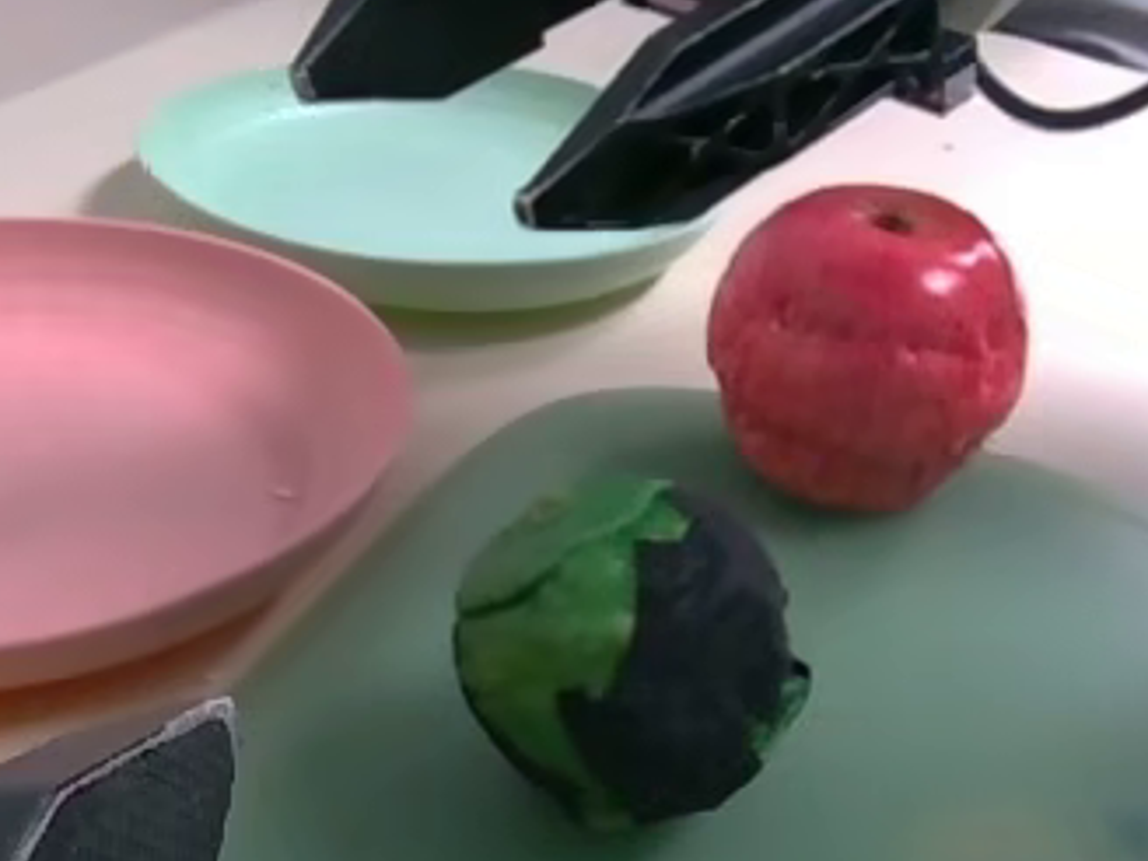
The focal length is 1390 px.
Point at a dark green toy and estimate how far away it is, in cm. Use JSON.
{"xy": [631, 673], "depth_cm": 21.6}
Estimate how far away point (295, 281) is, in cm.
36.7
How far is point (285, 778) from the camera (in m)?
0.25
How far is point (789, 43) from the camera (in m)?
0.20
